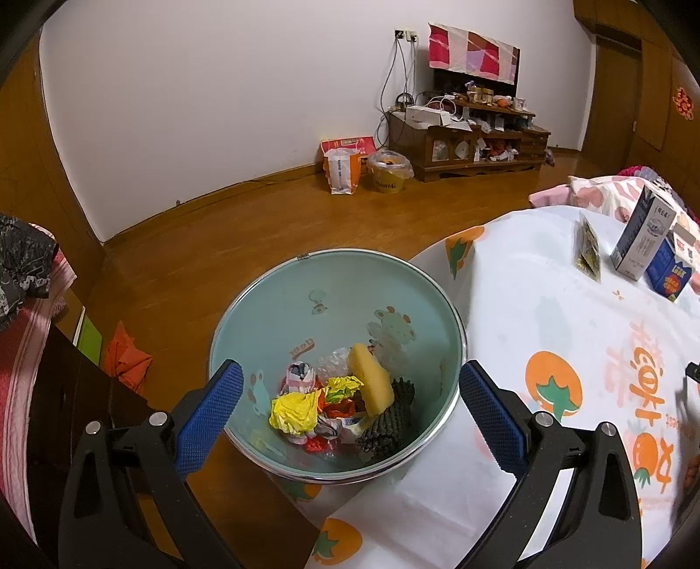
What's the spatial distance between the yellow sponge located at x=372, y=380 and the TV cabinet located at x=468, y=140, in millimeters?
Around 1857 millimeters.

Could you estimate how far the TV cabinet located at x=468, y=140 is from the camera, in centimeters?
Around 154.1 centimeters.

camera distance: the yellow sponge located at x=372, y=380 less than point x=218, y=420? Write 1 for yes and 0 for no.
0

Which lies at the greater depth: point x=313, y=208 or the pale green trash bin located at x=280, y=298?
Point x=313, y=208.

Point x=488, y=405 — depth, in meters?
Around 0.081 meters.

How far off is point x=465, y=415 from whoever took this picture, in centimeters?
Around 15.7 centimeters.

